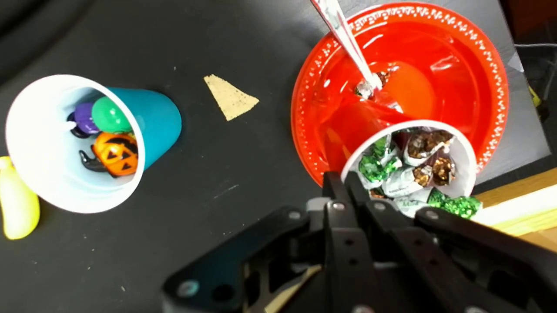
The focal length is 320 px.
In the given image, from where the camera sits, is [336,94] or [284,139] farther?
[284,139]

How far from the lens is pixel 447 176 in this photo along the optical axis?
0.178 meters

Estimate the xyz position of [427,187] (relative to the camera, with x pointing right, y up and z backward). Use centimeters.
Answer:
(8.4, -1.7, -18.3)

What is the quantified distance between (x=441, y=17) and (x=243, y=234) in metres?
0.240

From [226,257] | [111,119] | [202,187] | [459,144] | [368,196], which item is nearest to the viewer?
[226,257]

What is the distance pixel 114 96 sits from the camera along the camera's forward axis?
211 millimetres

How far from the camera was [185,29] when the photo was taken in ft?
1.025

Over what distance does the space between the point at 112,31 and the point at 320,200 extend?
0.950 ft

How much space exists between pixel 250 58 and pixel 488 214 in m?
0.274

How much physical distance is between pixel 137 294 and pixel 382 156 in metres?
0.377

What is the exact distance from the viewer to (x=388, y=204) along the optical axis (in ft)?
0.429

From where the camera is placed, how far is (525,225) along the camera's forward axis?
0.302 metres

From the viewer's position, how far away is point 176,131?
0.321 m

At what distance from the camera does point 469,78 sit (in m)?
0.276

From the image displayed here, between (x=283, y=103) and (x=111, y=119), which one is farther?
(x=283, y=103)

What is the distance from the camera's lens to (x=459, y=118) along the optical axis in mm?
294

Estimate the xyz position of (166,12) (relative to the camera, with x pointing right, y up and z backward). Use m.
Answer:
(-0.111, 0.140, -0.309)

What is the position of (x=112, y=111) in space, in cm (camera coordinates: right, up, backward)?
(-12.5, 3.3, -23.7)

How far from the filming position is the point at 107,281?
0.408m

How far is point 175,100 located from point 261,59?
0.100 m

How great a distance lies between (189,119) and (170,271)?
198 mm

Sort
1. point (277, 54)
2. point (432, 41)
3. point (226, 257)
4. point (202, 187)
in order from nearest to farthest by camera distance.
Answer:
point (226, 257) → point (432, 41) → point (277, 54) → point (202, 187)

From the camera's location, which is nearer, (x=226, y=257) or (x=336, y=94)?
(x=226, y=257)
